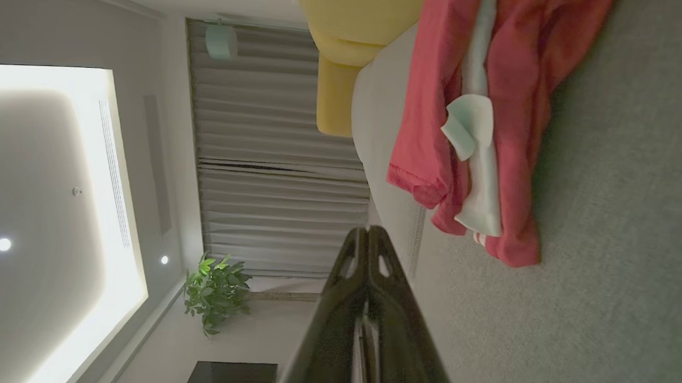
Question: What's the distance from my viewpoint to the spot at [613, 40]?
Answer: 13.7 centimetres.

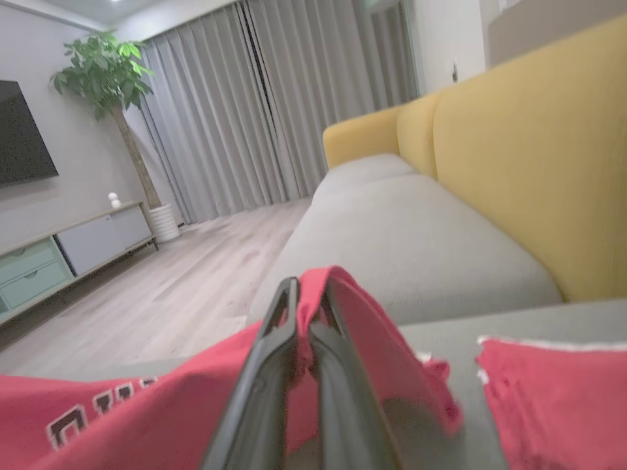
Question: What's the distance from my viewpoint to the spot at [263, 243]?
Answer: 236.5 centimetres.

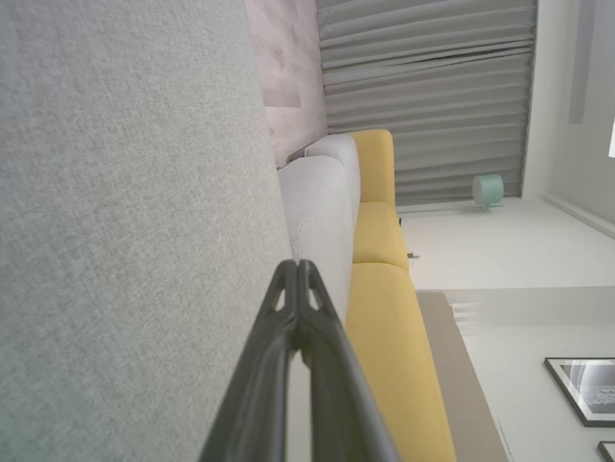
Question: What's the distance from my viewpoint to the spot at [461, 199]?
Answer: 370.1 centimetres.

